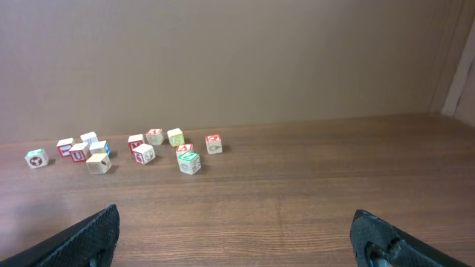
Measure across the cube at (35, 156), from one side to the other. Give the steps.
True size ≈ 3.8 cm
Opposite edges: (34, 150), (39, 167)
Size in pixels = √((39 − 34)² + (167 − 150)²) = 18 px
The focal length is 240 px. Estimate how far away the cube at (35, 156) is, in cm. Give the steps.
Depth = focal length × true size ÷ size in pixels = 240 × 3.8 ÷ 18 = 50.7 cm
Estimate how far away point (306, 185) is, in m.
0.40
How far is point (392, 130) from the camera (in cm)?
54.6
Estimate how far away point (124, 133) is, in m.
0.65
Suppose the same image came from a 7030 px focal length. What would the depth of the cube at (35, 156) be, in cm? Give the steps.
Depth = focal length × true size ÷ size in pixels = 7030 × 3.8 ÷ 18 = 1484.1 cm
